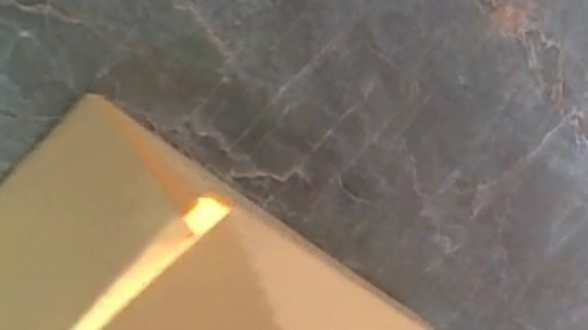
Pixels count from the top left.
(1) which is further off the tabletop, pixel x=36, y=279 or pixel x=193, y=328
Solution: Pixel x=193, y=328
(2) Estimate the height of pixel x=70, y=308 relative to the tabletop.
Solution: 0.042 m
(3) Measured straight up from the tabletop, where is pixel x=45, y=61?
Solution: 0.000 m
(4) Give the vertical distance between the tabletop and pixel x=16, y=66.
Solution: 0.000 m
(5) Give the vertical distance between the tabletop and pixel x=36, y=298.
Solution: 0.033 m
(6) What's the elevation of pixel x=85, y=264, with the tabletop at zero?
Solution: 0.037 m
